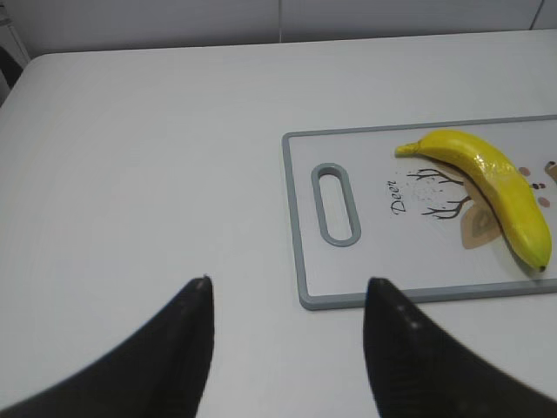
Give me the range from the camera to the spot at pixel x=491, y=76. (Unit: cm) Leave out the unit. 58.5
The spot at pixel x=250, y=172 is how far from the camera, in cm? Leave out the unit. 47.9
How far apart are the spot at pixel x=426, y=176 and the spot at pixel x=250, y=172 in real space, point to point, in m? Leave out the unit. 0.192
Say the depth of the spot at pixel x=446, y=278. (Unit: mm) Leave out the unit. 379
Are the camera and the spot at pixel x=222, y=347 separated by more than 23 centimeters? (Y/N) Y.
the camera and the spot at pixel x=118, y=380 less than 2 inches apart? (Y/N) N.
